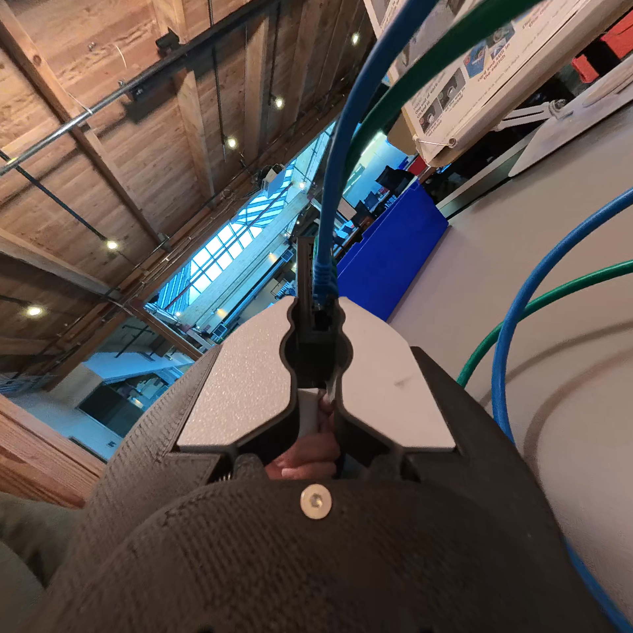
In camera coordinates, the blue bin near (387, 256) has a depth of 16.8in.
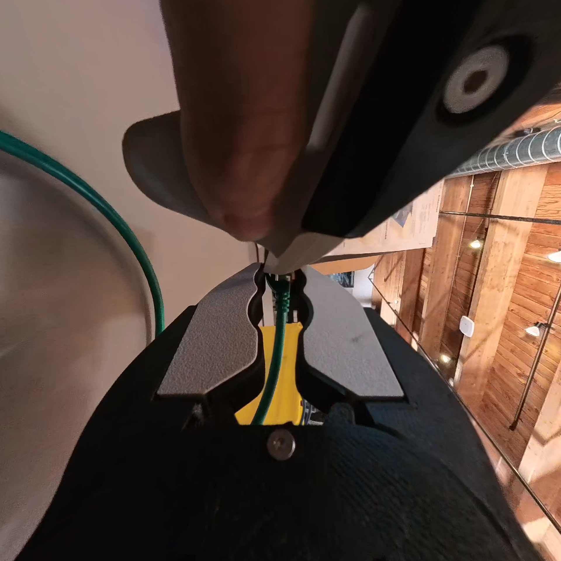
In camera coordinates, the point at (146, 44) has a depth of 6.8in.
